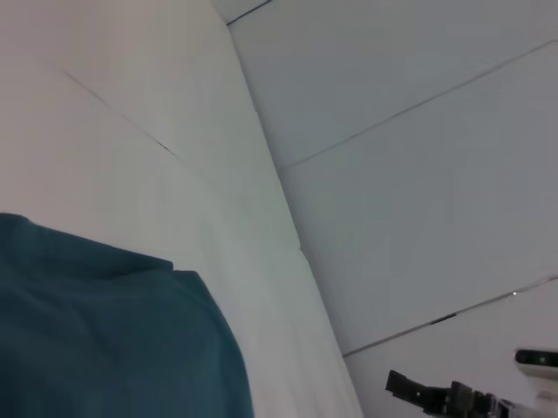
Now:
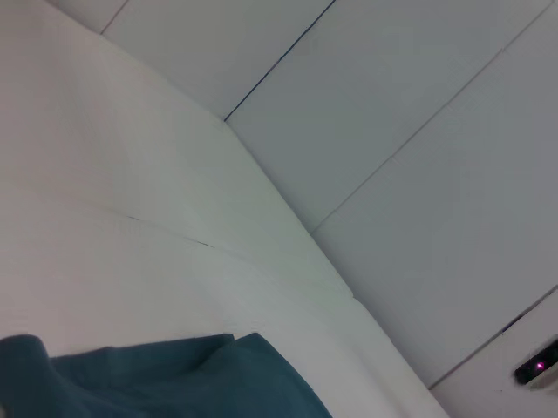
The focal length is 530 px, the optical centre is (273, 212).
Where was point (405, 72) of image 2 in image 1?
[428, 38]
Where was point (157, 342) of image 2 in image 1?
[82, 238]
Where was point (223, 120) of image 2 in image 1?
[226, 24]
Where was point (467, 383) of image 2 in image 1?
[380, 361]
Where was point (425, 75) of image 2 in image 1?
[447, 47]
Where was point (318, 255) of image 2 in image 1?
[279, 196]
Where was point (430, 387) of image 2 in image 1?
[345, 355]
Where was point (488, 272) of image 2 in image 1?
[438, 264]
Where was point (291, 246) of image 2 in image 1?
[256, 178]
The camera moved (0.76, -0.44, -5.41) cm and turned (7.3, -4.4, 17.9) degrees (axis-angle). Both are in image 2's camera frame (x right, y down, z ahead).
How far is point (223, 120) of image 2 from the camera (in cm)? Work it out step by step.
Same point in image 1: (226, 24)
Lens distortion: small
Without the rotation = (226, 24) rotated by (-7.3, 4.4, -17.9) degrees = (224, 113)
Parallax in y = 113 - 120 = -7 px, too small to triangulate
Depth by eye ≈ 133.4 cm
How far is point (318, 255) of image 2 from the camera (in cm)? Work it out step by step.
Same point in image 1: (279, 196)
Lens distortion: small
Without the rotation = (279, 196) rotated by (-7.3, 4.4, -17.9) degrees = (325, 255)
Parallax in x = 325 - 318 = 7 px, too small to triangulate
Depth by eye ≈ 105.2 cm
